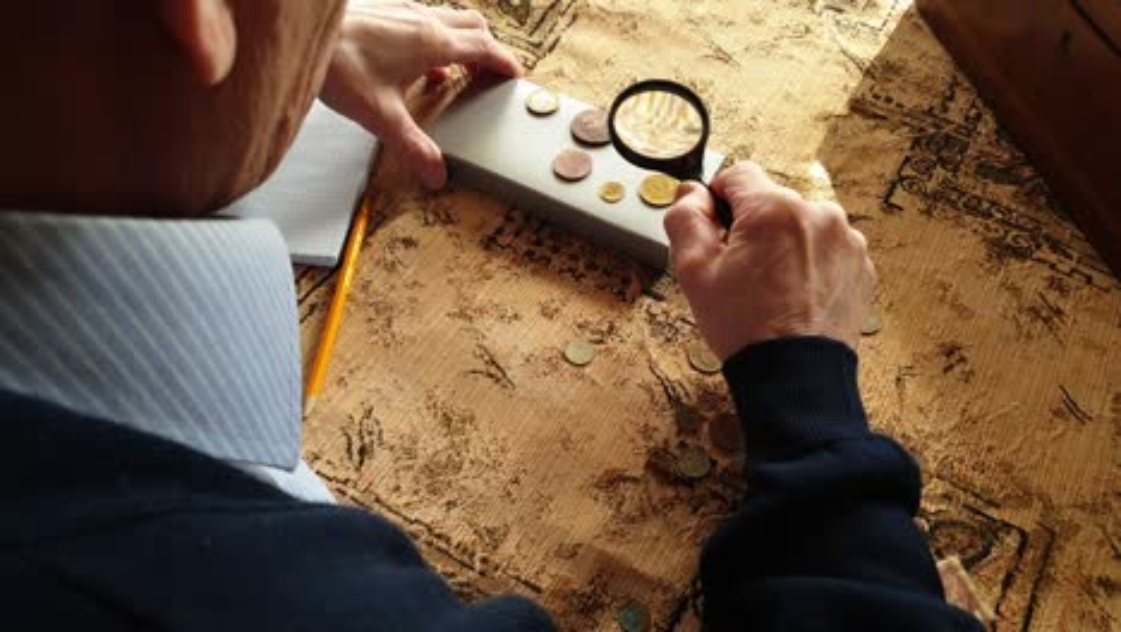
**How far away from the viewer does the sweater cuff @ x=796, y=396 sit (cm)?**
Approximately 78.0 centimetres.

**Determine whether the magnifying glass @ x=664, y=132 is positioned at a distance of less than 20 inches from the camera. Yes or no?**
no

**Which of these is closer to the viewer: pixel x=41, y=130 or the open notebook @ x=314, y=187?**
It looks like pixel x=41, y=130 is nearer.

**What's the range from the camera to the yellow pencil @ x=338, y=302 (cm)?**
About 87.9 centimetres from the camera.

